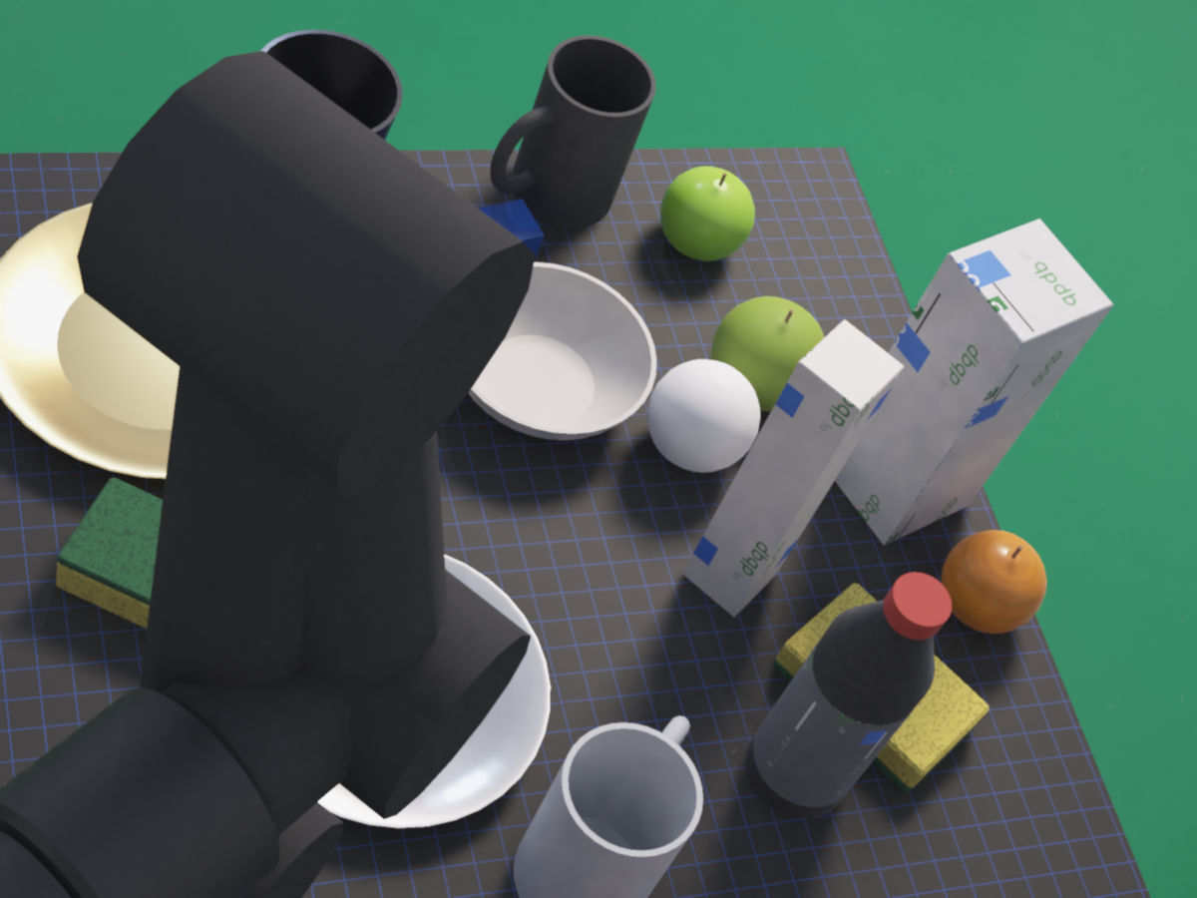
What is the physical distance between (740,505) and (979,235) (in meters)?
1.347

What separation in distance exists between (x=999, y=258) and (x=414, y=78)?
1.295 meters

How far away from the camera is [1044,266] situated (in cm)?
110.2

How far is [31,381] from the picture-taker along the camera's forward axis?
1118 millimetres

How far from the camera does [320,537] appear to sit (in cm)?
56.7

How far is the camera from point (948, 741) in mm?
1121

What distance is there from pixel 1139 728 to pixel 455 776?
1.150 m

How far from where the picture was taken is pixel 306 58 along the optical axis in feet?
3.995

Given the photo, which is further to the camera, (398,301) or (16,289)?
(16,289)

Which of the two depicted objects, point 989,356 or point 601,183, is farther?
point 601,183

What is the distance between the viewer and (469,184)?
1305 millimetres

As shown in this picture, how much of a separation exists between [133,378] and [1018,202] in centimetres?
150.7

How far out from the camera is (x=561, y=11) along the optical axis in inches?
94.71

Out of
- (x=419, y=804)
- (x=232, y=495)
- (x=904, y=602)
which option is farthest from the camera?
(x=419, y=804)

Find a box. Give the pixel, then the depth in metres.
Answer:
(792, 465), 1.058 metres

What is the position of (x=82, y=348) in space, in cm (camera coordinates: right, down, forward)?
(-29.3, -5.7, 115.0)

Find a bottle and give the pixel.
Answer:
(848,698)

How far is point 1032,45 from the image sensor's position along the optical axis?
2599 millimetres

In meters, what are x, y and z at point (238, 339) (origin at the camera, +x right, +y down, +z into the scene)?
(-0.086, -0.026, 0.483)
